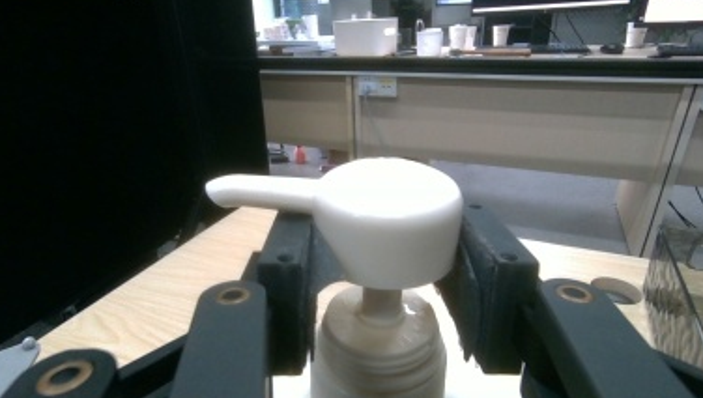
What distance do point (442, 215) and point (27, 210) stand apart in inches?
50.45

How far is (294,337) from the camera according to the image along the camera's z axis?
0.076 m

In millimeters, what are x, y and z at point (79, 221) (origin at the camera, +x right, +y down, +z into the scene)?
(-806, 67, 1176)

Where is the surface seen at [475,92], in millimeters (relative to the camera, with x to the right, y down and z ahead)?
(481, -412, 1581)

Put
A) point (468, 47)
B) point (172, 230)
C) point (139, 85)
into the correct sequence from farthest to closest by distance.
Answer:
point (468, 47) > point (172, 230) > point (139, 85)

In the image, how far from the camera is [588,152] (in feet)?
5.002

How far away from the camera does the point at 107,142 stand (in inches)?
48.56

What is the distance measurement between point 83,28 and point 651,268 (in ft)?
4.528

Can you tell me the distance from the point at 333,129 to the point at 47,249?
3.899 feet

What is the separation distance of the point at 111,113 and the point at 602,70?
1386 millimetres

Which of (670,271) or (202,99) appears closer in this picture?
(670,271)

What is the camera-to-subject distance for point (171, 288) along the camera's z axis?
48.3cm

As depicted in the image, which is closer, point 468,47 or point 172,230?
point 172,230

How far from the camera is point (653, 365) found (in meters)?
0.054

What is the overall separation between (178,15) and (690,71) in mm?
1424

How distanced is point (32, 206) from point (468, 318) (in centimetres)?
128.9

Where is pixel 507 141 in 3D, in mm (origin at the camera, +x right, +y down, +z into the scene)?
(617, -229, 1615)

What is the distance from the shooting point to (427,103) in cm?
167.2

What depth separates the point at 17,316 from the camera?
1043 mm

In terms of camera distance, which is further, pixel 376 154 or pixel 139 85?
pixel 376 154

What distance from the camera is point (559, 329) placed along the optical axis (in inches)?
2.41

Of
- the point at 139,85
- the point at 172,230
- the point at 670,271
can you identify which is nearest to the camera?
the point at 670,271

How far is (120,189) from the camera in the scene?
1.298m
